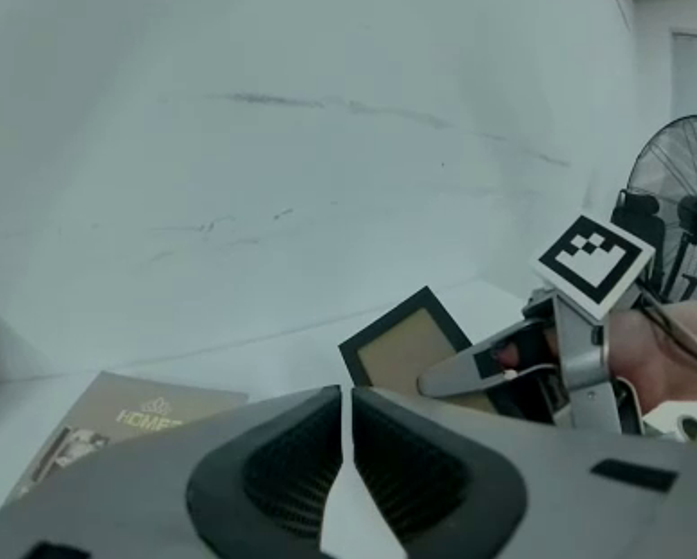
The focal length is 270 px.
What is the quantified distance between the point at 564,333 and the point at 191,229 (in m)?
0.338

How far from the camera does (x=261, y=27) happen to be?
0.678 ft

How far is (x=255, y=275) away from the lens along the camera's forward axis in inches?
12.93

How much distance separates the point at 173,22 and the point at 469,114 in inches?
17.80

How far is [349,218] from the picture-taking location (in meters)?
0.363

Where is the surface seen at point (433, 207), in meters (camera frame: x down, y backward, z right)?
(-0.120, -0.438, 0.146)

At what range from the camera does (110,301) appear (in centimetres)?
24.7

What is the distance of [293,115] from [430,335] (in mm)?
272

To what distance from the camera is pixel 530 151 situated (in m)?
0.544

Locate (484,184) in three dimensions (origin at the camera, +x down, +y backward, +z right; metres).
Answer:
(-0.186, -0.487, 0.272)

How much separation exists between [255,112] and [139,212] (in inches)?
6.40

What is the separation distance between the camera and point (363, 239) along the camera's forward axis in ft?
1.280

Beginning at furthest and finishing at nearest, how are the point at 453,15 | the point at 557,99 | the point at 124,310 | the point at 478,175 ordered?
the point at 557,99 → the point at 478,175 → the point at 453,15 → the point at 124,310

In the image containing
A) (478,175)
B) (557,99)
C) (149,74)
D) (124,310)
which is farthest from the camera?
(557,99)

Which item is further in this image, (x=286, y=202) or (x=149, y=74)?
(x=286, y=202)

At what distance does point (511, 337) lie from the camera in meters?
0.175

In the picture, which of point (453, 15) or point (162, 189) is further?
point (453, 15)

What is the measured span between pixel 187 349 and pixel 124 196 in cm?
20.2

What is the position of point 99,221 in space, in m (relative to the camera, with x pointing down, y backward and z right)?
(-0.052, -0.212, -0.252)

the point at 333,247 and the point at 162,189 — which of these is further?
the point at 333,247

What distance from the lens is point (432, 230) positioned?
0.458 m

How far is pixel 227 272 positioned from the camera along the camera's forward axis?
308mm

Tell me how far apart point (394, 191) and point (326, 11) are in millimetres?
255
